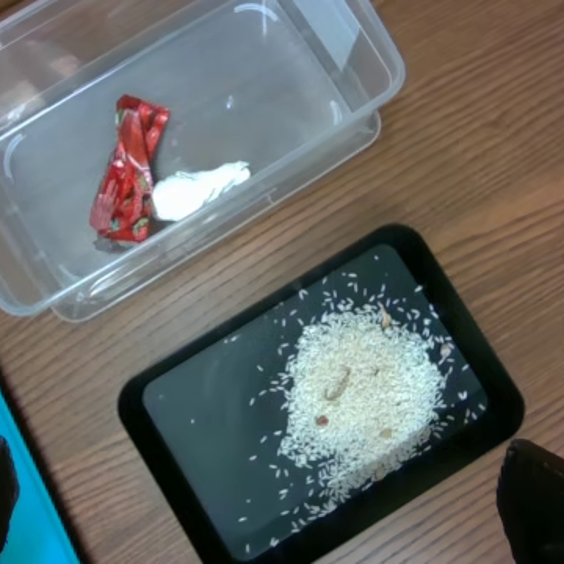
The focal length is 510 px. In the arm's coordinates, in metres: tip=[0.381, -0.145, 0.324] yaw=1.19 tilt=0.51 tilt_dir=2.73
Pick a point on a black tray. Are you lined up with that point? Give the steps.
Black tray: pixel (198, 428)
Where the gripper would land: (249, 353)
Error right in the picture ≈ -0.042 m
Error up in the picture ≈ -0.062 m
Picture right, in the arm's axes = (cos(yaw), sin(yaw)) = (cos(1.19), sin(1.19)) = (0.372, 0.928)
Picture up, in the arm's axes = (-sin(yaw), cos(yaw)) = (-0.928, 0.372)
Move = error right × picture right + error up × picture up = -0.042 × (0.372, 0.928) + (-0.062) × (-0.928, 0.372) = (0.042, -0.062) m
New position = tip + move = (0.381, -0.145) + (0.042, -0.062) = (0.423, -0.207) m
Distance to move = √(0.042² + (-0.062)²) = 0.075 m
Lined up (within 0.02 m)? 0.075 ≥ 0.02, so no
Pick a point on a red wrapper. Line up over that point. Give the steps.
Red wrapper: pixel (121, 210)
Where the gripper would land: (249, 353)
Error right in the picture ≈ -0.100 m
Error up in the picture ≈ 0.113 m
Picture right, in the arm's axes = (cos(yaw), sin(yaw)) = (cos(1.19), sin(1.19)) = (0.372, 0.928)
Picture up, in the arm's axes = (-sin(yaw), cos(yaw)) = (-0.928, 0.372)
Move = error right × picture right + error up × picture up = -0.100 × (0.372, 0.928) + 0.113 × (-0.928, 0.372) = (-0.142, -0.051) m
New position = tip + move = (0.381, -0.145) + (-0.142, -0.051) = (0.239, -0.196) m
Distance to move = √((-0.142)² + (-0.051)²) = 0.151 m
Lined up before the move (within 0.02 m)? 0.151 ≥ 0.02, so no
